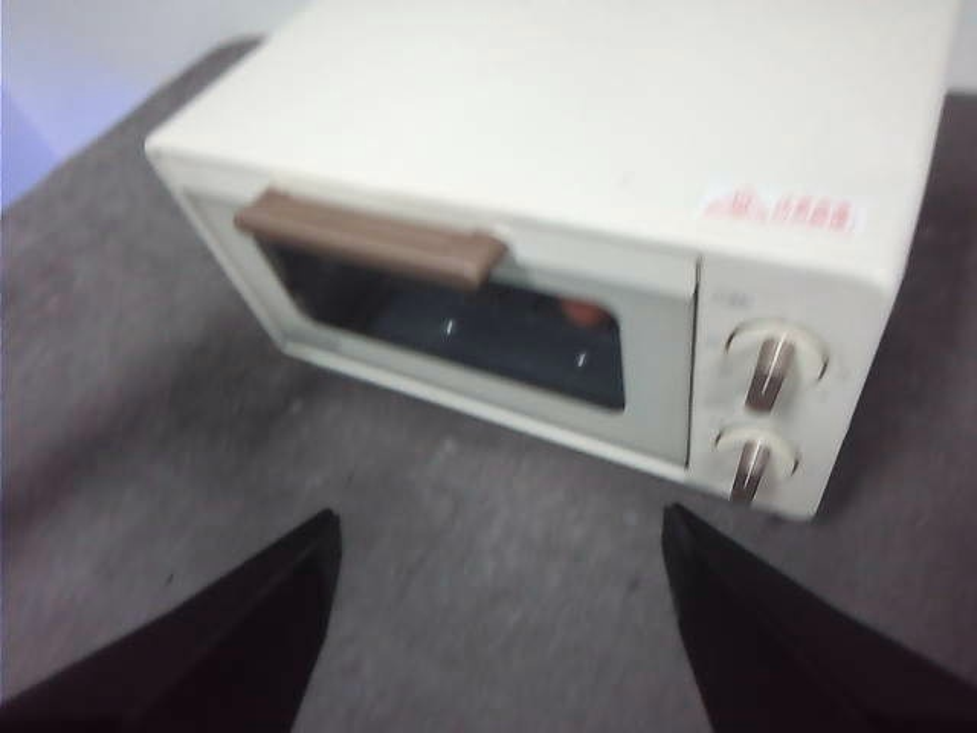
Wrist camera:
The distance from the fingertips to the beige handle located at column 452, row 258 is 18 cm.
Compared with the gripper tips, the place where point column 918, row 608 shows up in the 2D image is lower.
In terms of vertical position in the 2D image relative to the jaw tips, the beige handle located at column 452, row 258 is further up.
